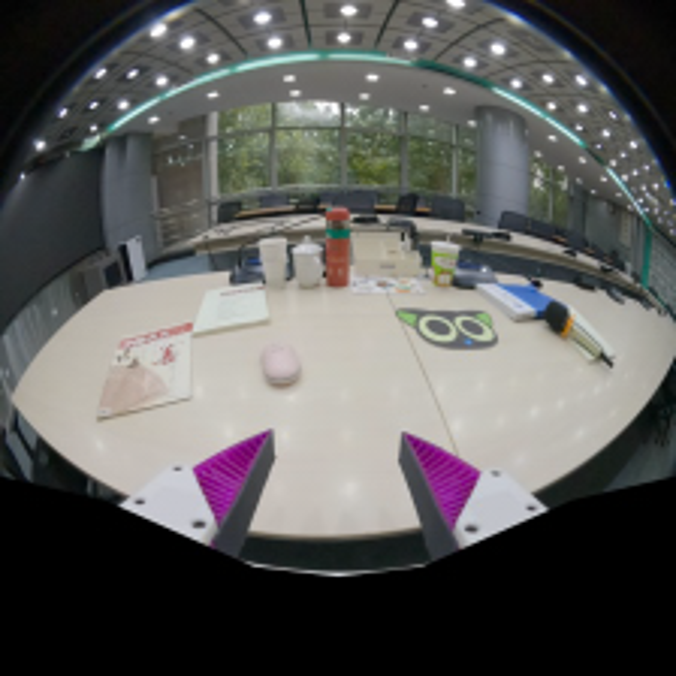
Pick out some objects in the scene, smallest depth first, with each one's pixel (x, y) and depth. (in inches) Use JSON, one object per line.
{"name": "pink computer mouse", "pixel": [282, 363], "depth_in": 16.2}
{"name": "magazine", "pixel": [149, 369], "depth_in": 16.3}
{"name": "white notebook", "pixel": [233, 306], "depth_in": 24.6}
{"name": "red bottle", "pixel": [339, 218], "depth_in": 25.3}
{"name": "blue book", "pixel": [532, 297], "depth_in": 26.0}
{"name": "green and white cup", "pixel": [445, 258], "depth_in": 26.8}
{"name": "white mug", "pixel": [309, 270], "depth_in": 27.7}
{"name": "black office chair", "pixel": [354, 200], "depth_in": 105.5}
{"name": "black office chair", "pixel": [309, 203], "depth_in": 107.7}
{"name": "black office chair", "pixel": [408, 203], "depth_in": 111.2}
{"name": "black office chair", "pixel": [442, 206], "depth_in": 116.2}
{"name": "black office chair", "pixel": [508, 221], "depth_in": 116.4}
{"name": "black office chair", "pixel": [541, 230], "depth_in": 122.7}
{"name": "black office chair", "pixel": [227, 209], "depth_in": 152.3}
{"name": "black office chair", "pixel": [267, 200], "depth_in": 155.9}

